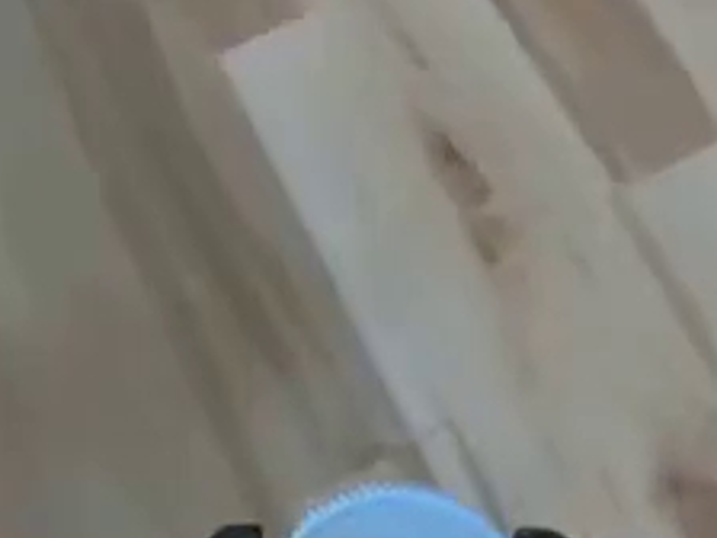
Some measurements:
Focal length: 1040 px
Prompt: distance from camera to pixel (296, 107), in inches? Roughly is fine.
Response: About 14 inches.

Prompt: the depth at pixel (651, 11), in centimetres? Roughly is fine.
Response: It's roughly 35 centimetres from the lens.

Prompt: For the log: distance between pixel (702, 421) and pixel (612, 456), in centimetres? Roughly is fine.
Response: Close to 3 centimetres.

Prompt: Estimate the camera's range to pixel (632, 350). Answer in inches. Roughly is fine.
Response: It's about 13 inches away.

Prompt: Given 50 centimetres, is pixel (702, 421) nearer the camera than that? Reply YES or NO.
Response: YES

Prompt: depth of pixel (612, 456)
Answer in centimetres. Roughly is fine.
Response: 31 centimetres or so.

